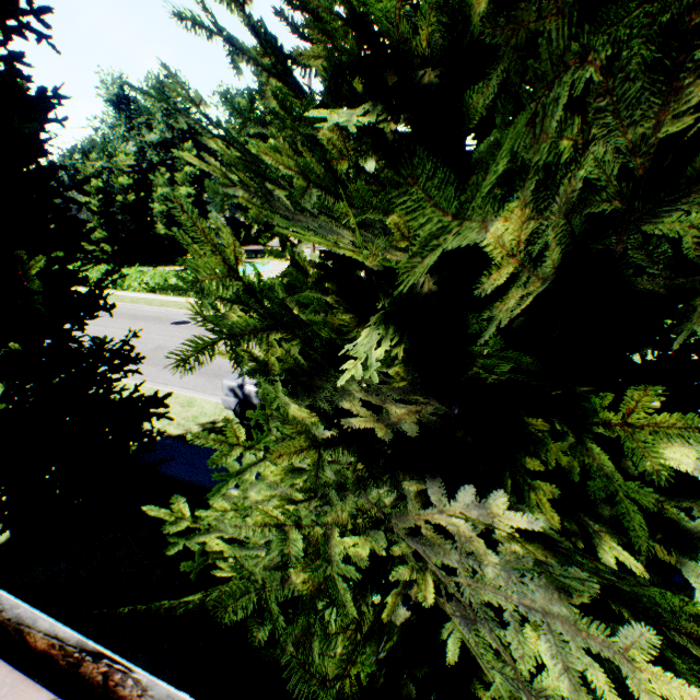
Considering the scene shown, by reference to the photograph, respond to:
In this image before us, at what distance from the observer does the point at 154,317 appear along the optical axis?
797 inches

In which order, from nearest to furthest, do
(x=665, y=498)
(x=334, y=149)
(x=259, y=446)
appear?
(x=334, y=149) → (x=665, y=498) → (x=259, y=446)

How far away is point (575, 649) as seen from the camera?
1199 mm

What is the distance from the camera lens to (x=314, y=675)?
126cm

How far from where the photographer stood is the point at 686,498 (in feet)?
5.99

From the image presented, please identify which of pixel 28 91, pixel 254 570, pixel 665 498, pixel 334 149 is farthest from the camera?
pixel 28 91

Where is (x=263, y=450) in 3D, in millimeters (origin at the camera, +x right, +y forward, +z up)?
(-619, 2490, -712)

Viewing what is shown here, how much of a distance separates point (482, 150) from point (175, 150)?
61.4 m

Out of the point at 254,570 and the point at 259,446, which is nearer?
the point at 254,570

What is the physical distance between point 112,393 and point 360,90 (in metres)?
6.96

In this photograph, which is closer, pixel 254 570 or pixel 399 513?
pixel 254 570

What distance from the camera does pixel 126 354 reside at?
690cm

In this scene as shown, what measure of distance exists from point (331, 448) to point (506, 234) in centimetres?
119

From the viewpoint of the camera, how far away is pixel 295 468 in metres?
2.63

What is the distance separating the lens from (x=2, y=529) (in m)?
4.48

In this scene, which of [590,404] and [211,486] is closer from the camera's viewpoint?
[590,404]

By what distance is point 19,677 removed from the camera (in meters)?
1.26

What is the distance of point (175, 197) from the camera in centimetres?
128

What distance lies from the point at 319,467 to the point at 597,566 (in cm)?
112

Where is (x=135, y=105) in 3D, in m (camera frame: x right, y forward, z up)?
(-31.87, 51.91, 36.25)

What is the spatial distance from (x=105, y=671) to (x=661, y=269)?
259 cm

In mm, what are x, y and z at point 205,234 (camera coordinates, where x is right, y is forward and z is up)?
(-568, 1372, 452)

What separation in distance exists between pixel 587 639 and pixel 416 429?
905mm
